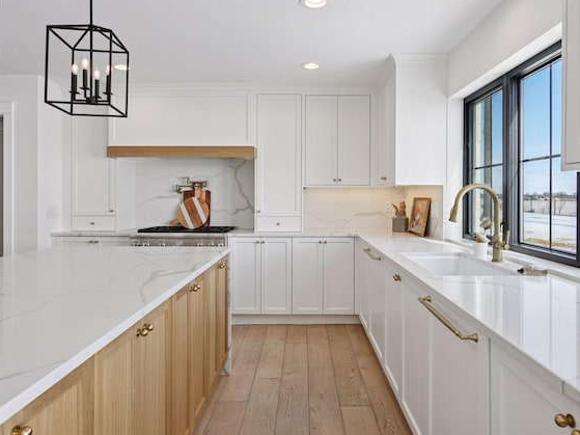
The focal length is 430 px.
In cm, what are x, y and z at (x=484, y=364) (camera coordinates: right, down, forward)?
(54, 41, 116)

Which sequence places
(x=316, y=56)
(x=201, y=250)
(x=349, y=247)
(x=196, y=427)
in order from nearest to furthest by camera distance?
(x=196, y=427), (x=201, y=250), (x=316, y=56), (x=349, y=247)

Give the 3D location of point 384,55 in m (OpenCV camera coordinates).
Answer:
(0.75, -1.28, 3.34)

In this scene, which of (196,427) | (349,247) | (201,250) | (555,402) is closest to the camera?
(555,402)

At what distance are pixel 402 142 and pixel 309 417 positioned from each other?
7.08 ft

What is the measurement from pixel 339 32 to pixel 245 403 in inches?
96.7

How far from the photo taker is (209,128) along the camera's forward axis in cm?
413

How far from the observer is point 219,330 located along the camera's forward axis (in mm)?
2620

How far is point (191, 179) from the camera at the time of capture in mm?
4613

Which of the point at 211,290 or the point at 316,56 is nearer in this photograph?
the point at 211,290

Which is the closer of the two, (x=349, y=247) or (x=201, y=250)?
(x=201, y=250)

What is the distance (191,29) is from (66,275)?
73.2 inches

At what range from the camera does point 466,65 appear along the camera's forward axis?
2.97 meters

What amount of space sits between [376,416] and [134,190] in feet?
11.3

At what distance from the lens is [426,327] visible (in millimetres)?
1721

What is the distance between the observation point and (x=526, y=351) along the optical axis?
91cm

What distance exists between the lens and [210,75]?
3882 millimetres

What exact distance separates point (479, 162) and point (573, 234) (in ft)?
4.07

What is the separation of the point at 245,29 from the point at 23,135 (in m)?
2.49

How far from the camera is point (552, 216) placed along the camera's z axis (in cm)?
219

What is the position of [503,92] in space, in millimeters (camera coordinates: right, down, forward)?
(1349, -785, 2650)

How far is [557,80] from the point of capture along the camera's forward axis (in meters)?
2.12

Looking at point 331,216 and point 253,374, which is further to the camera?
point 331,216
